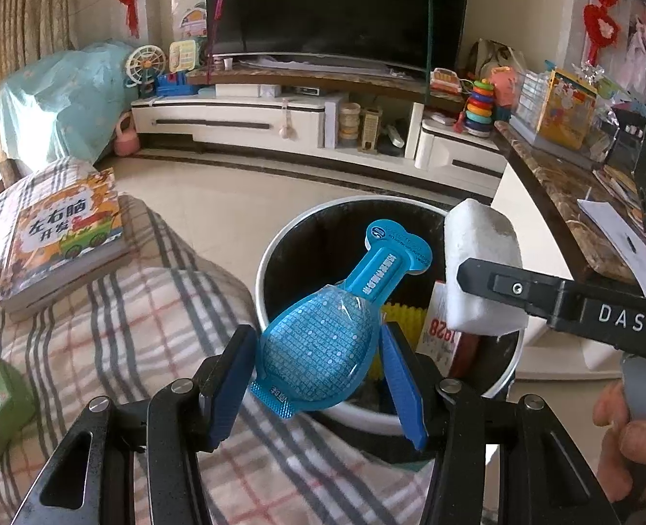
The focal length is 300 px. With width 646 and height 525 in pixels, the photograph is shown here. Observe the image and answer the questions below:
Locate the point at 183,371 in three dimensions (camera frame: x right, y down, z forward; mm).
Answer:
(-82, 65, 155)

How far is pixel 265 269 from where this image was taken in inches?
8.01

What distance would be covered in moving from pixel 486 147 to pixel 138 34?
205.7 cm

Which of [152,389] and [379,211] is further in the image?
[379,211]

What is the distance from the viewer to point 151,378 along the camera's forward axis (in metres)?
0.148

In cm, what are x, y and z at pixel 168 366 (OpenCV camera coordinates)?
(-9.4, 6.4, 15.7)

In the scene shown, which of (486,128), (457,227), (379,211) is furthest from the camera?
(486,128)

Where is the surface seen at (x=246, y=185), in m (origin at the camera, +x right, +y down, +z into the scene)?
(-0.330, -0.332, 1.232)

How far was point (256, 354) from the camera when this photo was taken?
0.111m

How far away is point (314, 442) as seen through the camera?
13.5 cm

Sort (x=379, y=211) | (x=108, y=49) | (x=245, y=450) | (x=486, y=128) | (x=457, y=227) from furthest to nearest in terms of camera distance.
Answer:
(x=108, y=49), (x=486, y=128), (x=379, y=211), (x=457, y=227), (x=245, y=450)

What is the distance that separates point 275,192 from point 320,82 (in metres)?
0.501

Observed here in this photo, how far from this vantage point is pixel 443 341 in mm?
239

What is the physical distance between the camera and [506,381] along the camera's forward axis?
0.488ft

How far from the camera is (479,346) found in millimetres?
228

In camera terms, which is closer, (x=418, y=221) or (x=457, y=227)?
(x=457, y=227)

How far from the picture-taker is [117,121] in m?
1.252

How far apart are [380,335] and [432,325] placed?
0.515 ft

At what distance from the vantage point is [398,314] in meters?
0.264

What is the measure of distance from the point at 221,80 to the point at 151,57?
59.1 cm

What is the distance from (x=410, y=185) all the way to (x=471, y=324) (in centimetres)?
120.3

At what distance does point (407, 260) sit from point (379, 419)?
82 mm

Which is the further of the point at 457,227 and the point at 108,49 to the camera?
the point at 108,49
